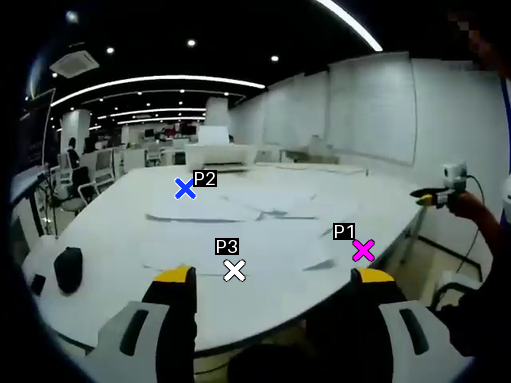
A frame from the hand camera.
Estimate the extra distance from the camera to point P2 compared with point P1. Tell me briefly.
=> Something like 11 inches.
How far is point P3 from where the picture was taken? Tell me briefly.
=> Maybe 8 inches.
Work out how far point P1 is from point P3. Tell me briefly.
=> Roughly 9 inches.
